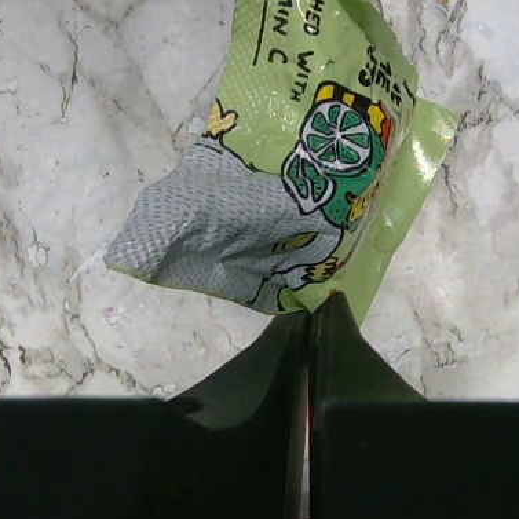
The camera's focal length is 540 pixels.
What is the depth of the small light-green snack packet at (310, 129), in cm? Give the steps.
Real span ≈ 6.9 cm
Edge pixels: (229, 299), (371, 4)
Apparent span = √((371 - 229)² + (299 - 4)²) = 327 px
Distance from the camera = focal length · real span / apparent span = 540 · 6.9 / 327 = 11.4 cm
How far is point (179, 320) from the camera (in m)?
0.202
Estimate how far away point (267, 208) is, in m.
0.104
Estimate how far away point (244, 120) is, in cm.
10.7
